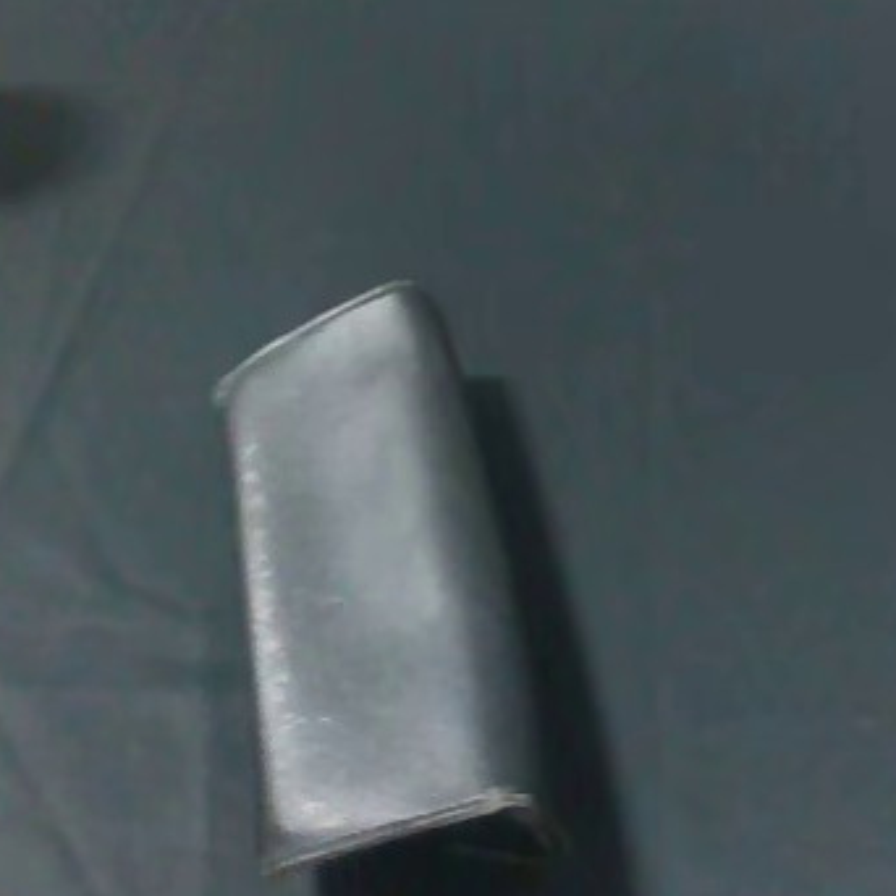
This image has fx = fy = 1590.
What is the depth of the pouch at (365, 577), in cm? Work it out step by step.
True size ≈ 7.0 cm
Opposite edges: (243, 590), (507, 562)
Apparent size = √((507 - 243)² + (590 - 562)²) = 265 px
Depth = focal length × true size / apparent size = 1590 × 7.0 / 265 = 42.0 cm
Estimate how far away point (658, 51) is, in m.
0.592
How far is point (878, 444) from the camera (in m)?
0.459
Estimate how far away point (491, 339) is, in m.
0.501
